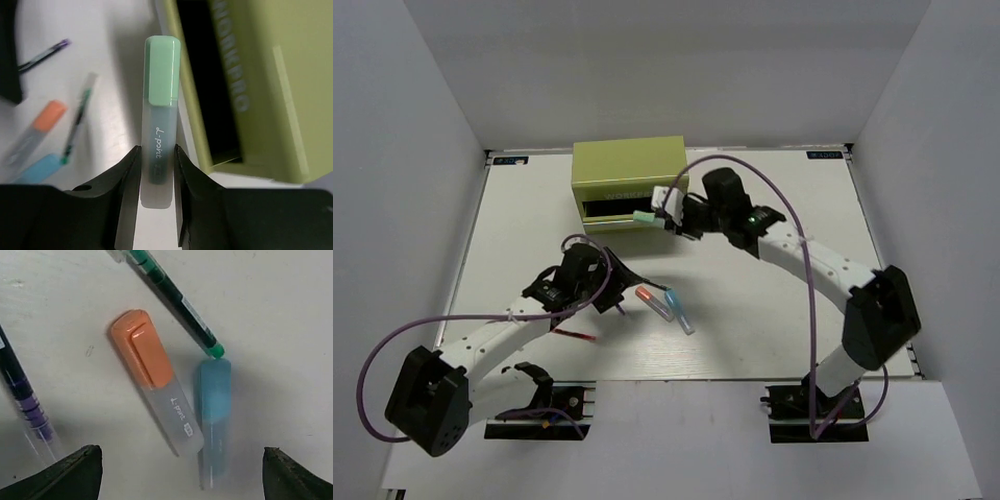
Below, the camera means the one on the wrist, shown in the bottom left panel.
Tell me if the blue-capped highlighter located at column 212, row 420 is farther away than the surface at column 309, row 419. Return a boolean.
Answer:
false
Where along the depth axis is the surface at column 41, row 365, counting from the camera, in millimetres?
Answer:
191 millimetres
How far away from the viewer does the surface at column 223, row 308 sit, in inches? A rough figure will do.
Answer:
10 inches
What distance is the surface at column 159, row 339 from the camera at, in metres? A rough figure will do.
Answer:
0.23 metres
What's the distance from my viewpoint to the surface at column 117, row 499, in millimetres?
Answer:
249 millimetres
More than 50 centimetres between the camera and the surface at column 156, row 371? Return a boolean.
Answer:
false
